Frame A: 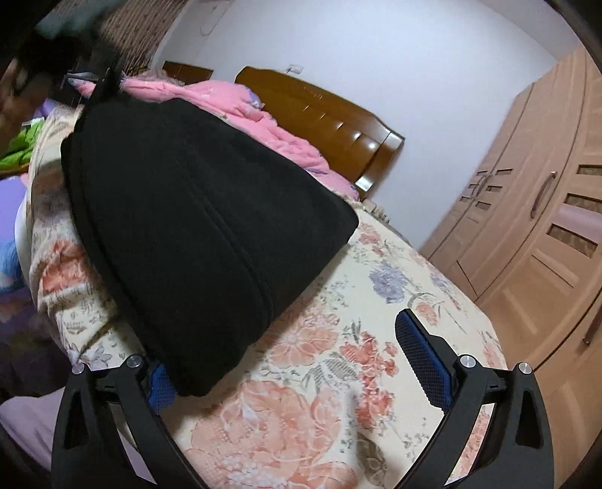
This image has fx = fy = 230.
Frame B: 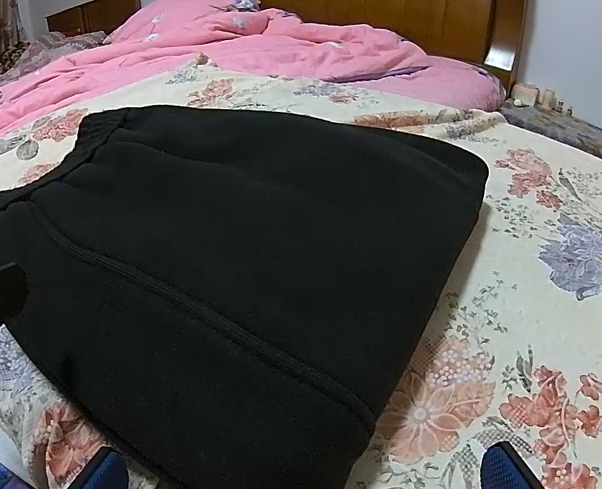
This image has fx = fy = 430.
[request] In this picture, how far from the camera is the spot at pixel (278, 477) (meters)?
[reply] 0.12 metres
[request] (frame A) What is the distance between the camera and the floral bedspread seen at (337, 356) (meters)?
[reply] 0.16 metres
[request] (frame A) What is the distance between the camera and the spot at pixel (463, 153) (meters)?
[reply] 1.40 metres
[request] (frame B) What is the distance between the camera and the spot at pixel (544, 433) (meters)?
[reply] 0.17 metres
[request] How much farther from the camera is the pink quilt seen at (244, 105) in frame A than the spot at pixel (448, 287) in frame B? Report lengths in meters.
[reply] 1.03 metres
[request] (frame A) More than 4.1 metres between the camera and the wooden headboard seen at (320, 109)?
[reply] no
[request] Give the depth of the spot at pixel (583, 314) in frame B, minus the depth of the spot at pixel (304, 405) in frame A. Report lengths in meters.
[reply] 0.11 metres
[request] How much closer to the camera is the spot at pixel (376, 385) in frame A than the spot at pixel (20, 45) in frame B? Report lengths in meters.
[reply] 3.10 metres
